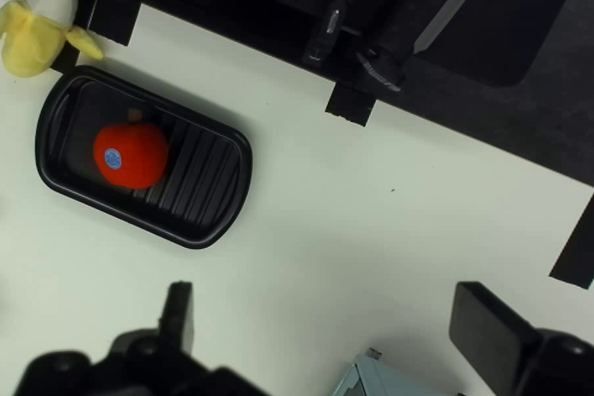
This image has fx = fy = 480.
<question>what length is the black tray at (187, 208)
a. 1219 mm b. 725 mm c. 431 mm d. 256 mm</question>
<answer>d</answer>
